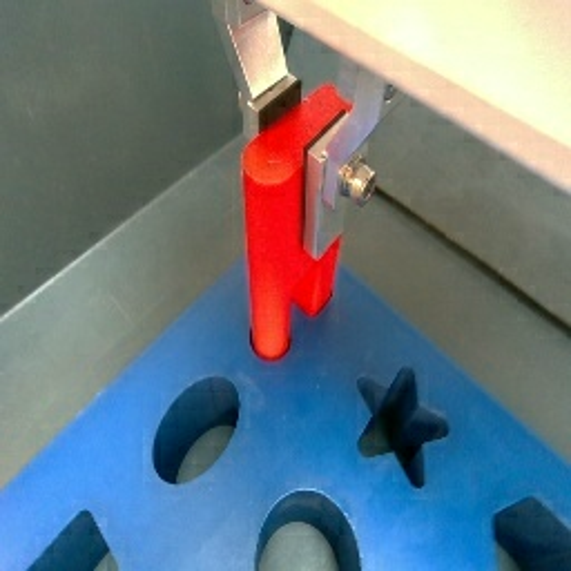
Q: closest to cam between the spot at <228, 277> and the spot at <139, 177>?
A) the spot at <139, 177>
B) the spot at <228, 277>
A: B
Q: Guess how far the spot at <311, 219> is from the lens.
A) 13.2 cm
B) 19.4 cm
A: A
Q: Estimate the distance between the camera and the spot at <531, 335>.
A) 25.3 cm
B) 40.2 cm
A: A
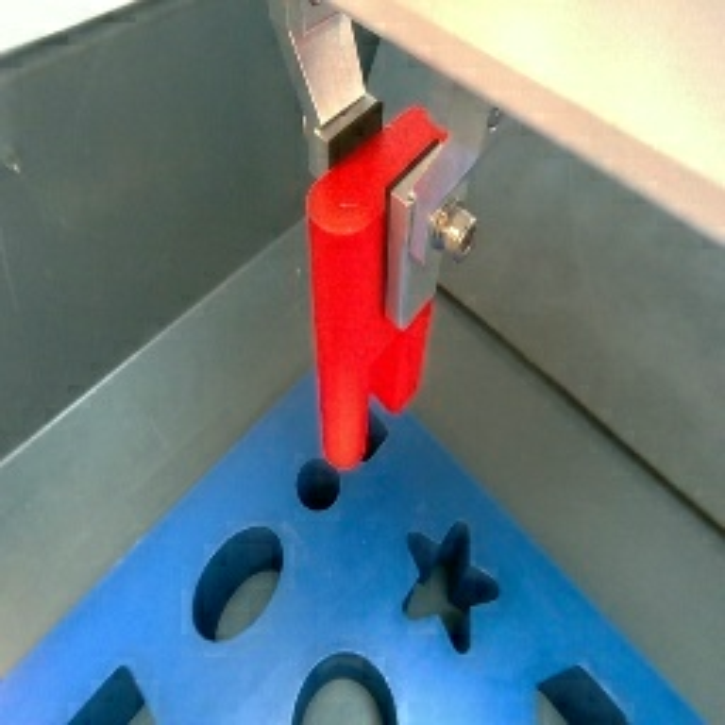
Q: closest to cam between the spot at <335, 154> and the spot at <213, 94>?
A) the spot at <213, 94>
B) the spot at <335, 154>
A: B
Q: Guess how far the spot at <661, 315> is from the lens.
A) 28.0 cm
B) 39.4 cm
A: A
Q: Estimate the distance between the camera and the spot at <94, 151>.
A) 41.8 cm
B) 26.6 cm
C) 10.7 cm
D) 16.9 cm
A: B
